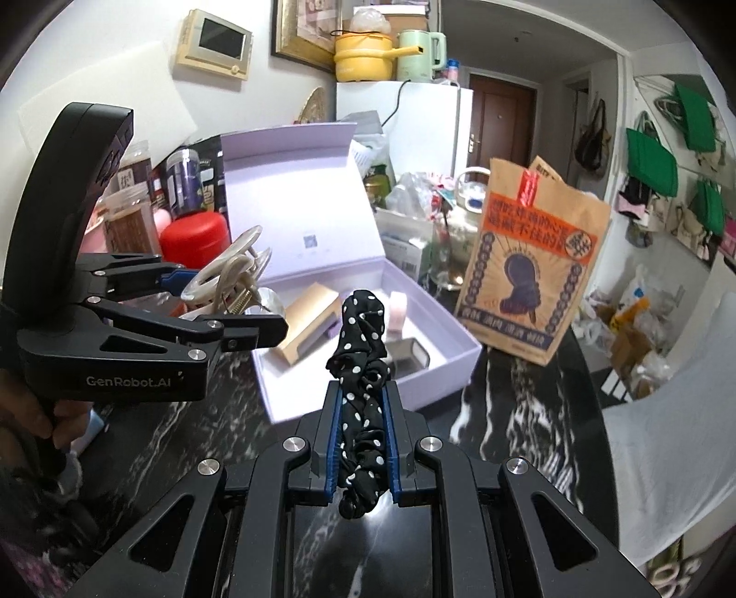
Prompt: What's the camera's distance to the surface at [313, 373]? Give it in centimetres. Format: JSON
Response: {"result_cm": 31.7}

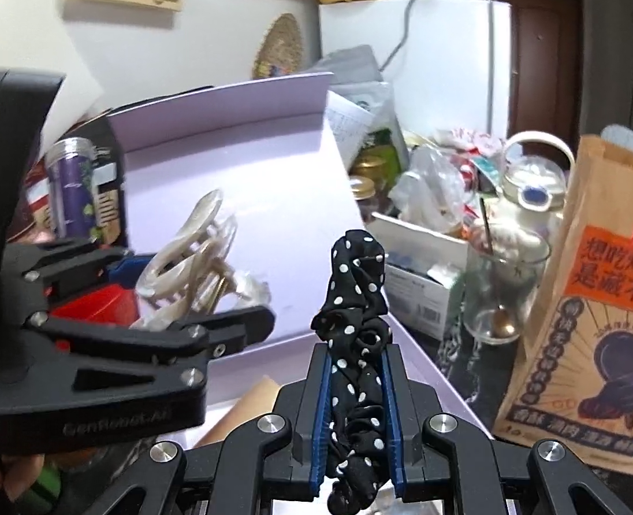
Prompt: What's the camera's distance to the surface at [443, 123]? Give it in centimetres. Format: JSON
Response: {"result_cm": 83.7}

